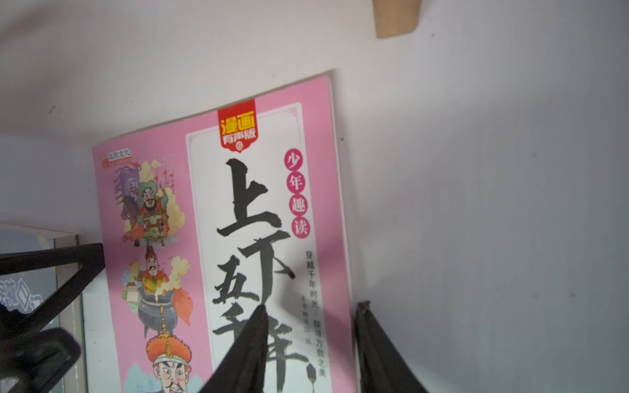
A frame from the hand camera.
How does the arm need to move the fingertips, in the gripper frame, to reach the pink cartoon book at pixel (219, 190)?
4.7 cm to the left / 3.8 cm up / 3.9 cm forward
